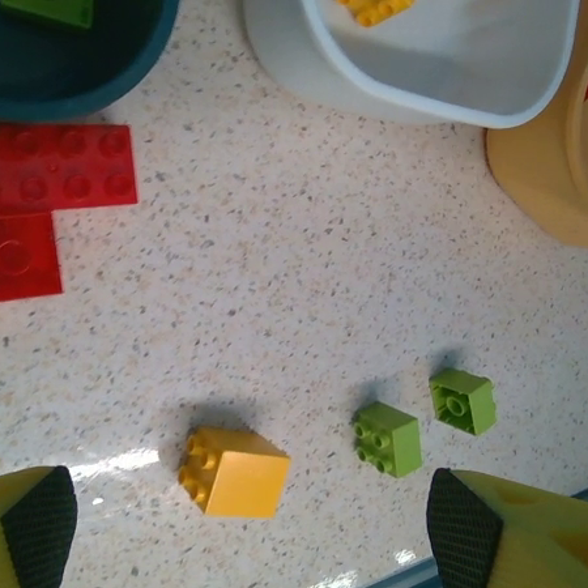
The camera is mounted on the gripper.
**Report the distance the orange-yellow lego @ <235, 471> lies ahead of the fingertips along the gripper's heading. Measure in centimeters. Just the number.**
10.6

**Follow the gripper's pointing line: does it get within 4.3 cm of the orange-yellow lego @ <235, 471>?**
No.

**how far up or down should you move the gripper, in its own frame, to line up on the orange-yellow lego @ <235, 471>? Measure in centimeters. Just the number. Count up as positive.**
-10.0

